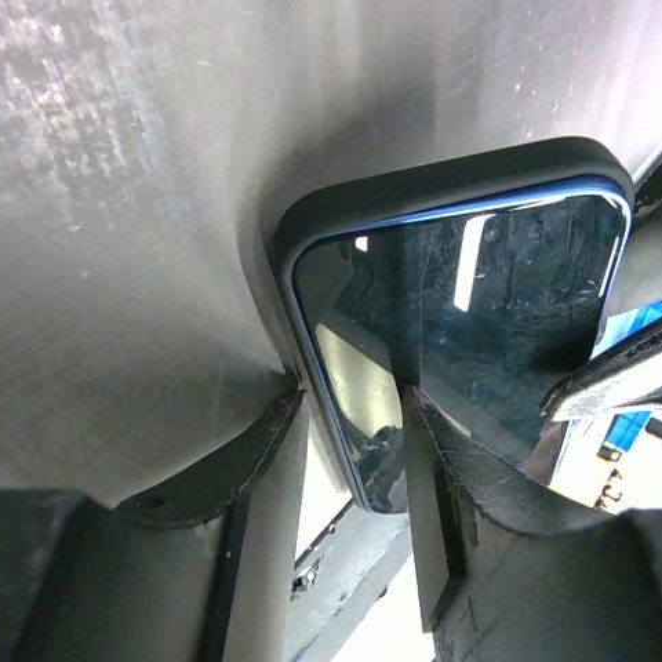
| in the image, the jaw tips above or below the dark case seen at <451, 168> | Below. |
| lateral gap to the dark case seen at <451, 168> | Right 2 cm. |
